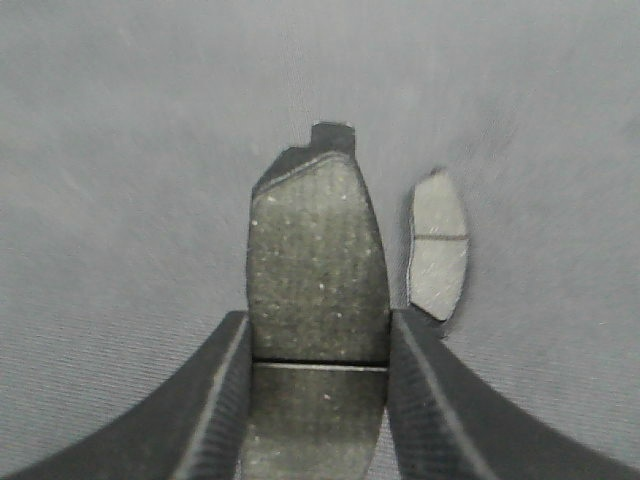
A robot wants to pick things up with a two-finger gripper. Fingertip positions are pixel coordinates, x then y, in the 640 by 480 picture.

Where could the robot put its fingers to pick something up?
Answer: [[393, 244], [483, 251]]

